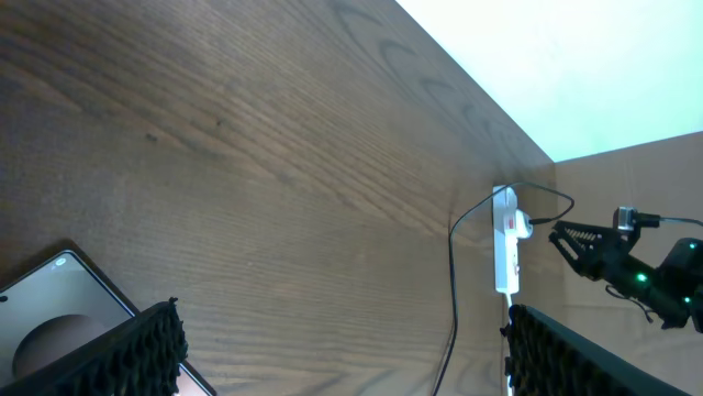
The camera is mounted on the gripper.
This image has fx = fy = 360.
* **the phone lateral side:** Left
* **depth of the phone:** 223 mm
